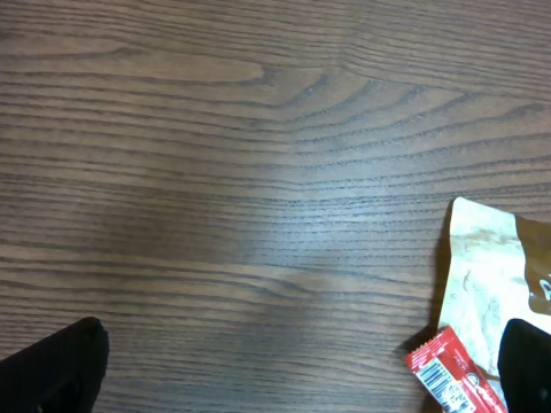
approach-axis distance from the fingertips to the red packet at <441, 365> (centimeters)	8.0
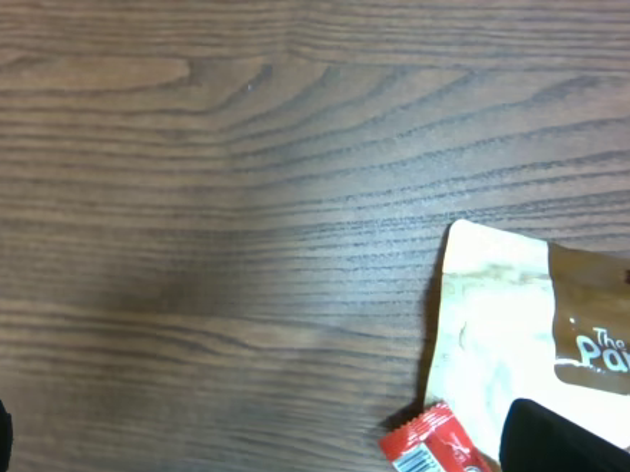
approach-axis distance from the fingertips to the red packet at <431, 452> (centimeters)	6.8
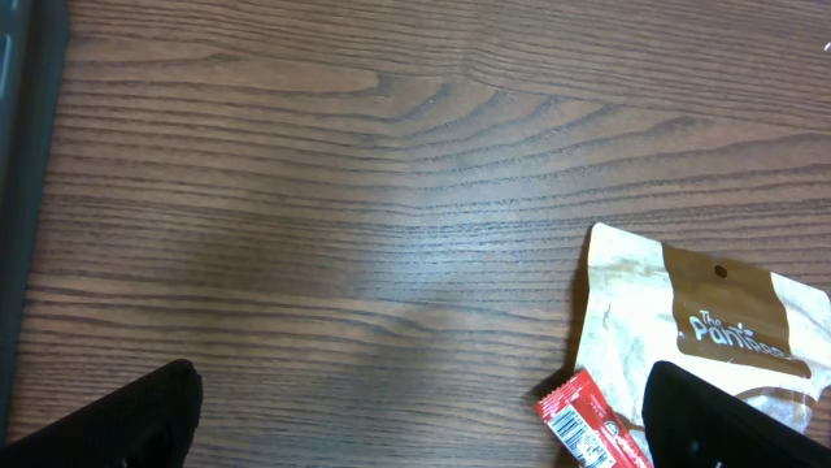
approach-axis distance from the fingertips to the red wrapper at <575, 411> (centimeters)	8.1
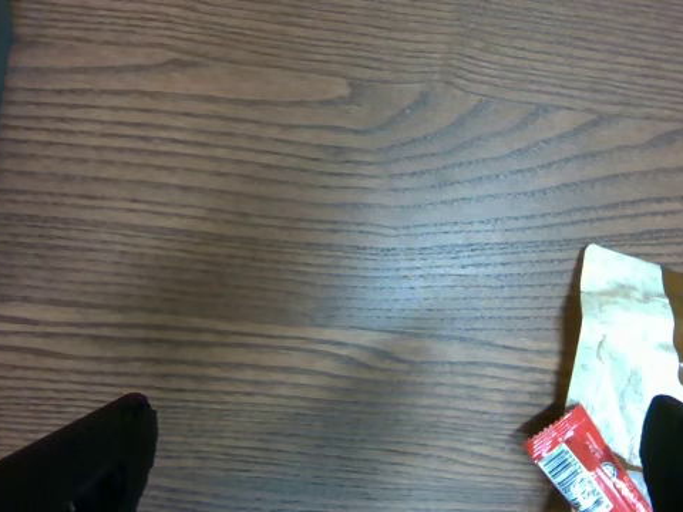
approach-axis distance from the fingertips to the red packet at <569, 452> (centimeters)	8.0
